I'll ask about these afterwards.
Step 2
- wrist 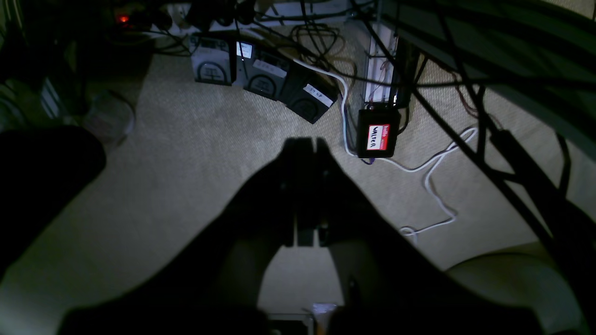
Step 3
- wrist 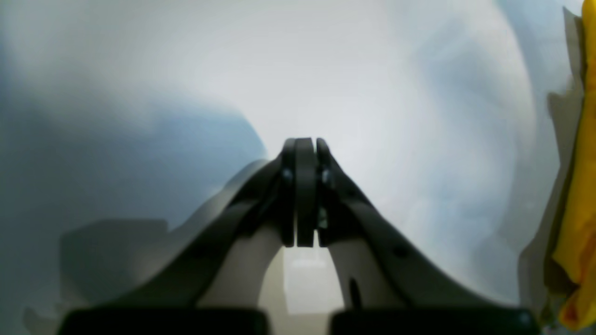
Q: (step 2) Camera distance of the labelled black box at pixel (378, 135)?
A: Roughly 22 inches.
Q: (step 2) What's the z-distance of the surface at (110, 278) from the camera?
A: Roughly 40 inches.
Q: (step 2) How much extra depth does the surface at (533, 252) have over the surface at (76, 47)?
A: Roughly 16 inches.
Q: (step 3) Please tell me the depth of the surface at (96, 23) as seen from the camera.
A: Roughly 5 inches.
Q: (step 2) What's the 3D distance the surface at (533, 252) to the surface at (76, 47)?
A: Roughly 59 inches.
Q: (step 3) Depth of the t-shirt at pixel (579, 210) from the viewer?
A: Roughly 6 inches.
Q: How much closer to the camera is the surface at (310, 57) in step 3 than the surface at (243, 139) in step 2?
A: 20 inches.
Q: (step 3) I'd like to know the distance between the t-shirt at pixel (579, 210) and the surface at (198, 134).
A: Roughly 9 inches.
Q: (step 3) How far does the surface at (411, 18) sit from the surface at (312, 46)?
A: Roughly 3 inches.
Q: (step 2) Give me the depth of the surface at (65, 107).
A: Roughly 23 inches.
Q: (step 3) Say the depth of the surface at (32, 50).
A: Roughly 5 inches.
